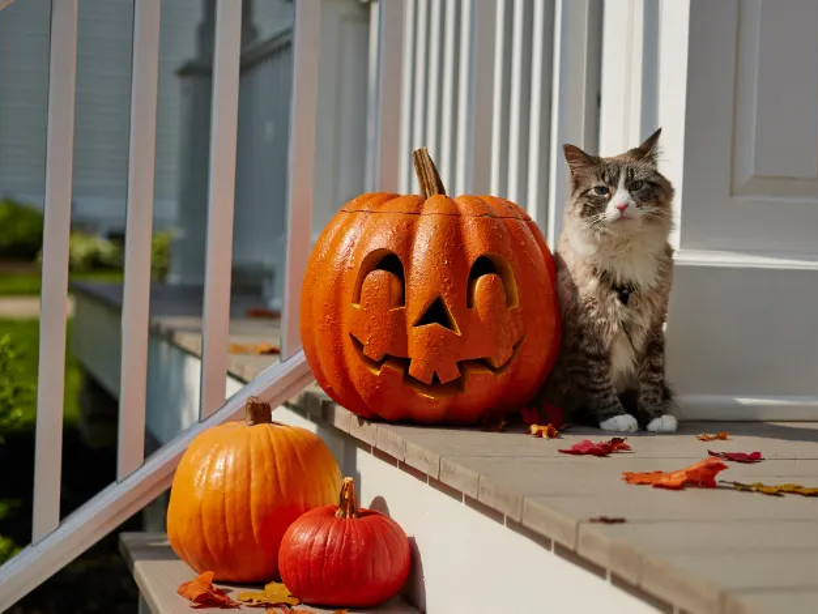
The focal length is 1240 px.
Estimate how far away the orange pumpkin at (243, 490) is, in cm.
202.3
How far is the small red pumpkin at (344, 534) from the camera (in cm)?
187.4
